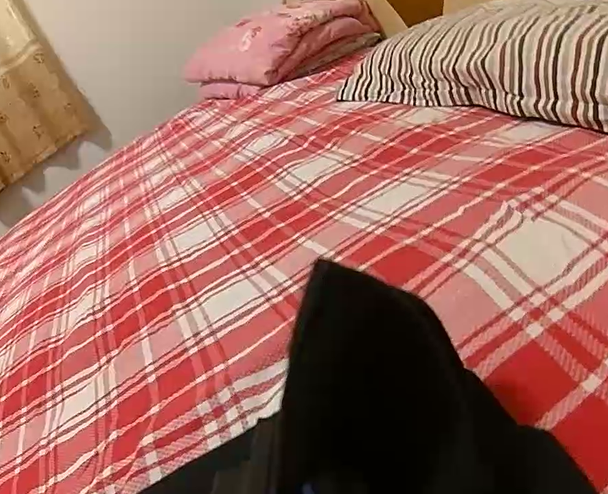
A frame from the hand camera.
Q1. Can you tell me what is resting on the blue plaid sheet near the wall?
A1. The plaid sheet is red and white rather than blue, and a folded pink bundle of bedding rests on it near the wall.

Q2. Estimate the real-world distance between the spot at (125,165) and the folded pink blanket @ (287,44).
A2. ~20.8 inches.

Q3. Give the depth of the spot at (437,75) relative to the camera.
A3. ~20.5 inches.

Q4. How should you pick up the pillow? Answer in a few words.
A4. Grip a corner firmly and lift.

Q5. i need the depth for the folded pink blanket @ (287,44)
A5. ~38.4 inches.

Q6. Could you figure out which of the striped pillow @ (556,61) and the spot at (132,125) is farther away?
A6. The spot at (132,125).

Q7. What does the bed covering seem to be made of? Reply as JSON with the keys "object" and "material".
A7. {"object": "bed covering", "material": "woven fabric"}

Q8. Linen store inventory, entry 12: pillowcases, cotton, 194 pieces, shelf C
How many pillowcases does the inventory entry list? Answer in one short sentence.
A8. The entry lists 194 pieces.

